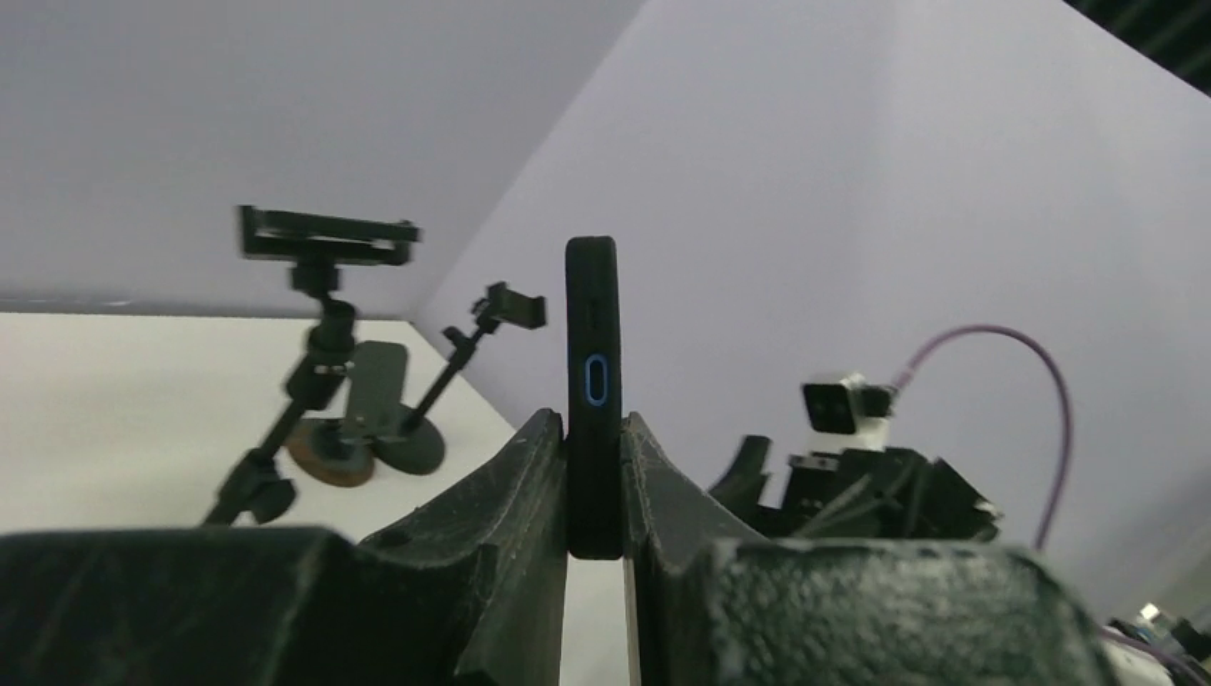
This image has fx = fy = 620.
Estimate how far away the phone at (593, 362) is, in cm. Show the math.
Physical size ≈ 6.7 cm
Edges: (592, 237), (595, 559)
Apparent size = sqrt((595 - 592)^2 + (559 - 237)^2) = 322 px
Depth = focal length * physical size / apparent size = 620 * 6.7 / 322 = 12.9 cm
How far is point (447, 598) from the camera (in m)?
0.047
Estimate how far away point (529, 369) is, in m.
0.990
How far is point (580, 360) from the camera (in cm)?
12.9
